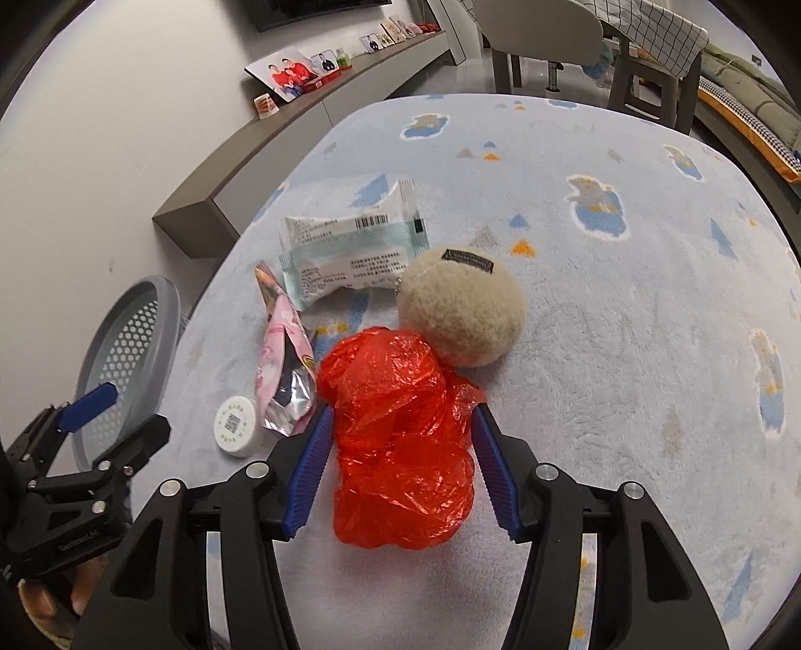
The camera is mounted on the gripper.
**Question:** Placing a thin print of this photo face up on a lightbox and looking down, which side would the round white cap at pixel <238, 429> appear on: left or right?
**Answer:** left

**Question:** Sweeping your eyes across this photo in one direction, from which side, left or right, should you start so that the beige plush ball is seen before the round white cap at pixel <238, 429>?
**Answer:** right

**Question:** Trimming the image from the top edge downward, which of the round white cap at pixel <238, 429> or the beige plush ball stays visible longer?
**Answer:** the round white cap

